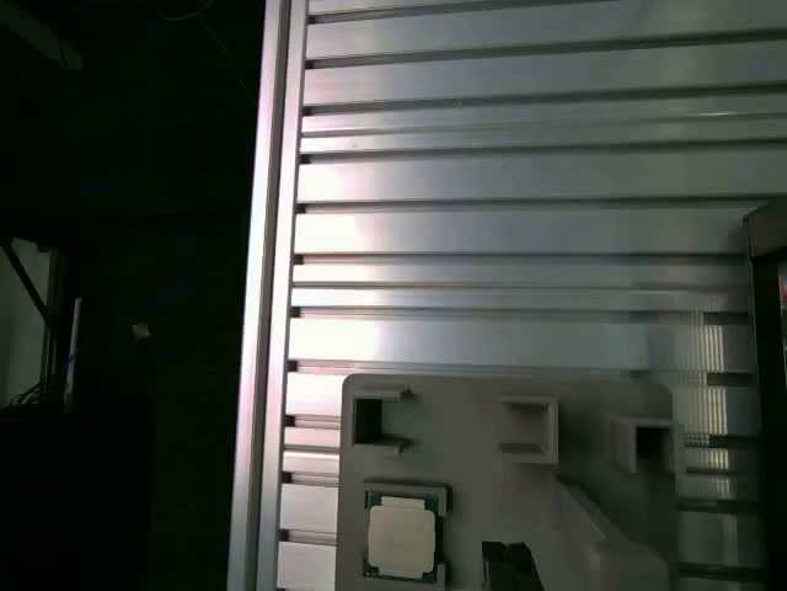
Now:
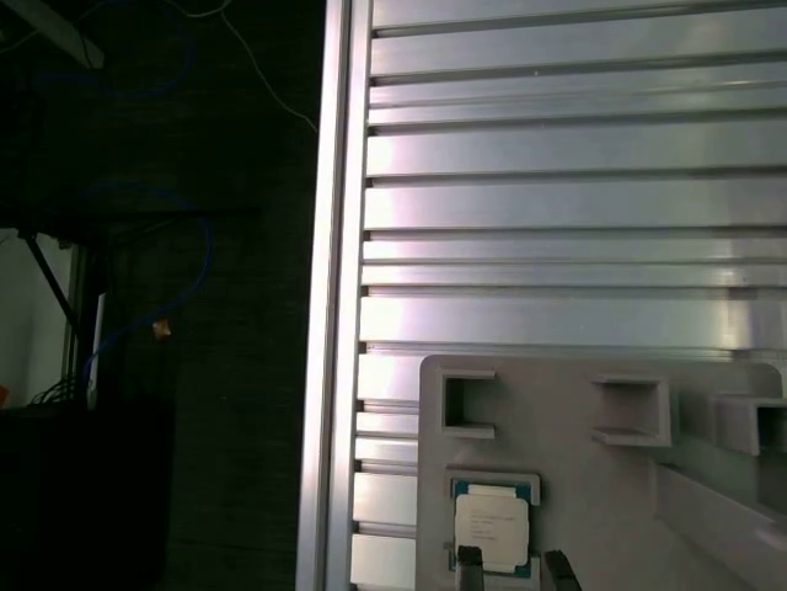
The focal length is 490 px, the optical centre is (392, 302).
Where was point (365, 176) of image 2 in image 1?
[297, 202]
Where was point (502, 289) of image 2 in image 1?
[423, 311]
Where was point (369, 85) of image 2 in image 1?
[302, 114]
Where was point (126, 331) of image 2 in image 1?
[104, 334]
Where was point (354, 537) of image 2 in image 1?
[281, 544]
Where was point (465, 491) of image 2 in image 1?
[379, 503]
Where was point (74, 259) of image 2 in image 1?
[52, 264]
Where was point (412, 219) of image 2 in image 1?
[340, 244]
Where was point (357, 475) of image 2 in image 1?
[285, 487]
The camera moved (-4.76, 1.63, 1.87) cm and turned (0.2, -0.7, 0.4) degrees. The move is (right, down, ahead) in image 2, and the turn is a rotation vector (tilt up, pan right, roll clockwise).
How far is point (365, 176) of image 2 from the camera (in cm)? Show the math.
Match in image 1: (297, 202)
Lens distortion: small
Without the rotation = (297, 202) rotated by (-0.2, 0.7, -0.4) degrees = (303, 205)
Disparity in x = 303 - 365 = -62 px
Pixels from centre = 303 - 392 = -89 px
Depth = (focal length * move right - pixels from centre * move ahead) / disparity = (490 * (-4.76) - (-89) * 1.87) / (-62) = (-2332.4 - (-166.43)) / (-62) = -2165.97 / (-62) = 34.9 cm
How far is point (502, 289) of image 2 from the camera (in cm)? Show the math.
Match in image 1: (423, 311)
Lens distortion: small
Without the rotation = (423, 311) rotated by (-0.2, 0.7, -0.4) degrees = (429, 312)
Disparity in x = 429 - 502 = -73 px
Pixels from centre = 429 - 392 = 37 px
Depth = (focal length * move right - pixels from centre * move ahead) / disparity = (490 * (-4.76) - 37 * 1.87) / (-73) = (-2332.4 - 69.19) / (-73) = -2401.59 / (-73) = 32.9 cm
